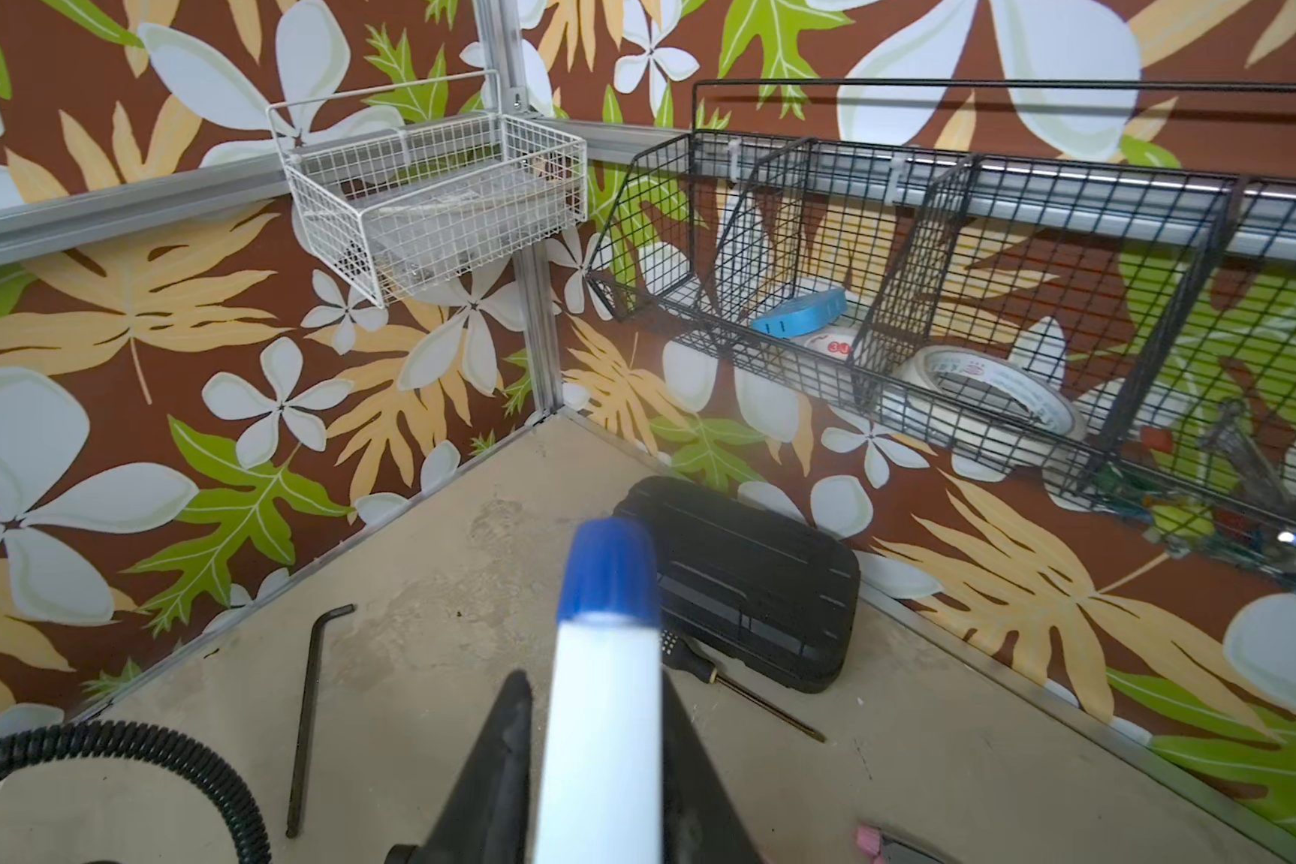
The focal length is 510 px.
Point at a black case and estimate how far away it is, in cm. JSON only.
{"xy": [758, 577], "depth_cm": 48.3}
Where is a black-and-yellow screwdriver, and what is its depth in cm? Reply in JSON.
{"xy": [677, 652], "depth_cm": 48.3}
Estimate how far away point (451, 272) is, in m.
0.488
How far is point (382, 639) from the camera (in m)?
0.543
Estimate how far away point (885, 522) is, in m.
0.522
